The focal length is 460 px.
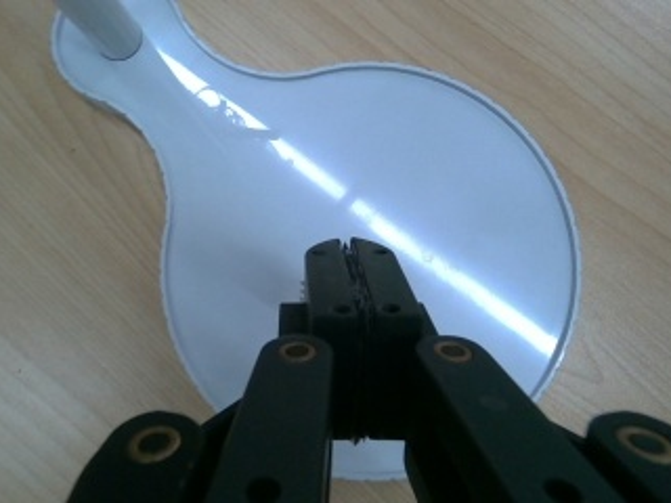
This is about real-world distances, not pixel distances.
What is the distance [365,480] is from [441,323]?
75 mm

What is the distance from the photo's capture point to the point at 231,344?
182 mm

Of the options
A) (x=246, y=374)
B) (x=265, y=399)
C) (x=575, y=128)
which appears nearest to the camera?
(x=265, y=399)

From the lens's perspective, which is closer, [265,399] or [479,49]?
[265,399]

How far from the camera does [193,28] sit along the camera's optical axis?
201 mm

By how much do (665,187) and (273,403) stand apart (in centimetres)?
21.1

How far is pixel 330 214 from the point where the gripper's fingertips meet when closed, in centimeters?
7.9

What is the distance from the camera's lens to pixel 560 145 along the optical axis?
0.662ft

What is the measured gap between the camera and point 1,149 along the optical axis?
0.20m

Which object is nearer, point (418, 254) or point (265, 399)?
point (265, 399)

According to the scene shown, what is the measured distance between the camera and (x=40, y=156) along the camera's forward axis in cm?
19.7

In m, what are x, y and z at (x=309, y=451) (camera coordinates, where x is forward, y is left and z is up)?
(0.052, 0.003, -0.023)

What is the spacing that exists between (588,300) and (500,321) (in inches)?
1.71

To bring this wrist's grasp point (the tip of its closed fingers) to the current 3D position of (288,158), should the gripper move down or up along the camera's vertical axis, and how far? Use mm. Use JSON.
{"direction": "up", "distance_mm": 48}

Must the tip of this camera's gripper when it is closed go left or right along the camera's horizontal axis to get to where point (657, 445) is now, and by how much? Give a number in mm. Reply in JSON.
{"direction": "right", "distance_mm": 37}

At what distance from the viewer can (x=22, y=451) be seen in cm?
19.1

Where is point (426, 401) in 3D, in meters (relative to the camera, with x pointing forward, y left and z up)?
(0.071, -0.014, -0.023)

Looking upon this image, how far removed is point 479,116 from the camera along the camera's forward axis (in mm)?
191

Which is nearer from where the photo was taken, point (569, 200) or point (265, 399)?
point (265, 399)

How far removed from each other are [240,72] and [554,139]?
0.14m

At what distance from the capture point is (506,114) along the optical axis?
188 mm

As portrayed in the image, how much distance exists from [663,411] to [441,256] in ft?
0.37

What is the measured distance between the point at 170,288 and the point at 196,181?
4.6cm

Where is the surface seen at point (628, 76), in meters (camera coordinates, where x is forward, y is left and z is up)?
(0.204, -0.126, 0.076)

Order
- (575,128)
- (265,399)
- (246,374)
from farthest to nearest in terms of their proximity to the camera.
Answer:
(575,128), (246,374), (265,399)

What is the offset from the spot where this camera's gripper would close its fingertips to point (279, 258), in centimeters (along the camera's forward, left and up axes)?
(7.3, 2.5, 0.6)

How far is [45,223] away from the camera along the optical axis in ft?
0.64
